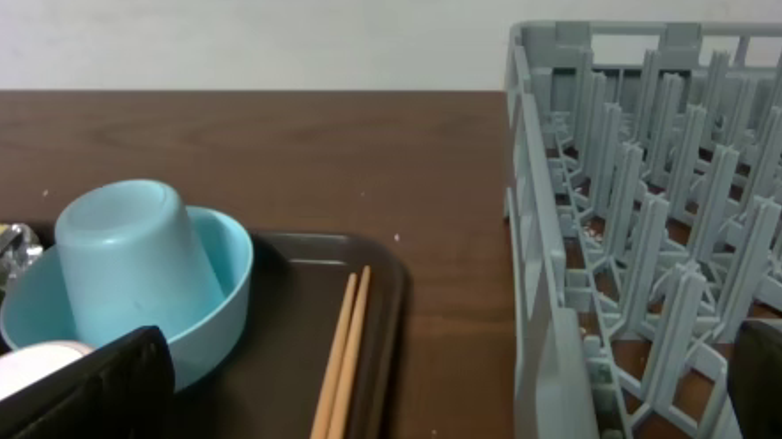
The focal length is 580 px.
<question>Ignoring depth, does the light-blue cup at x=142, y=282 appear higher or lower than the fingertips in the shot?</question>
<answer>higher</answer>
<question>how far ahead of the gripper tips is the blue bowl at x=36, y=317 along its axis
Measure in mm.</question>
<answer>153</answer>
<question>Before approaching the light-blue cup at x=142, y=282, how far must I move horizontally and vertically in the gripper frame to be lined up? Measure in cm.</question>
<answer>left 13.8 and down 9.0</answer>
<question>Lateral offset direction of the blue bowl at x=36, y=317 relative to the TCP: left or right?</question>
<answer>left</answer>
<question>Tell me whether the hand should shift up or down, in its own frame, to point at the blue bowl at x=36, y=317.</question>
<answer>down</answer>
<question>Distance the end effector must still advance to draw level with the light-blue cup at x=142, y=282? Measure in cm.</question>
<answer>14.7</answer>
